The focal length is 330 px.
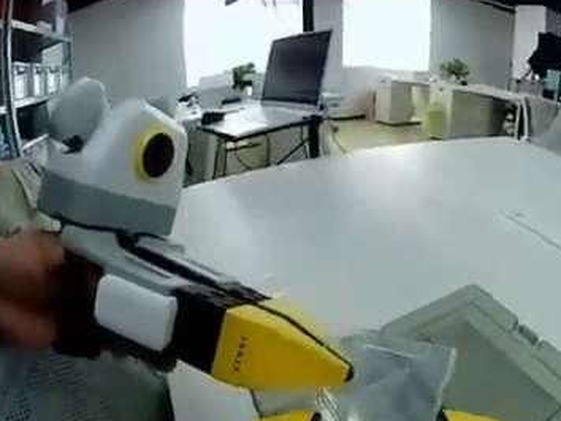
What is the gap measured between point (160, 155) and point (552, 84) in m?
4.552

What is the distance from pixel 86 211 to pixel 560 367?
1.101ft

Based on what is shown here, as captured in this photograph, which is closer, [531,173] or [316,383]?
[316,383]

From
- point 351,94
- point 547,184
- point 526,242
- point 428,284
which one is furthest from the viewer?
point 351,94

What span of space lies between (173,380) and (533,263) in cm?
48.5

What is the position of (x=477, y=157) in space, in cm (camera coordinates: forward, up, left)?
(82.3, 17.0, -54.4)

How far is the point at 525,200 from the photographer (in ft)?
1.827

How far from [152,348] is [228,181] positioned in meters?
0.713

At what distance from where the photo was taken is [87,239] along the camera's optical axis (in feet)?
0.400

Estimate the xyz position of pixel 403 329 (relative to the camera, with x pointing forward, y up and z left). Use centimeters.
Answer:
(26.2, -10.3, -10.5)

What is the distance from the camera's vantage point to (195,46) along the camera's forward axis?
3.976 metres

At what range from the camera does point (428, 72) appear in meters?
4.928

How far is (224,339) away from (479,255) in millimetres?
421

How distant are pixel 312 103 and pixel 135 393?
0.811 metres

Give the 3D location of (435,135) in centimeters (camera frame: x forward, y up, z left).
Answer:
(394.5, 104.0, -193.5)

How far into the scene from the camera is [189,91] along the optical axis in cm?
411.7

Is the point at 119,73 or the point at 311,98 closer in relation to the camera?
the point at 311,98

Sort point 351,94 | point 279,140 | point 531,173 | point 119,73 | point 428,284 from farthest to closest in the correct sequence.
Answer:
point 351,94
point 119,73
point 279,140
point 531,173
point 428,284

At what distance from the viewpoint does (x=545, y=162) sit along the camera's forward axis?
794 millimetres

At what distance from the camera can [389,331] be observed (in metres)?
0.261

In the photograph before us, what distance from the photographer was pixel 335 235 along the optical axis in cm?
50.6

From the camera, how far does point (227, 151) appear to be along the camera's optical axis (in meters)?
2.199

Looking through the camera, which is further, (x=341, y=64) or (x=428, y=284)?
(x=341, y=64)
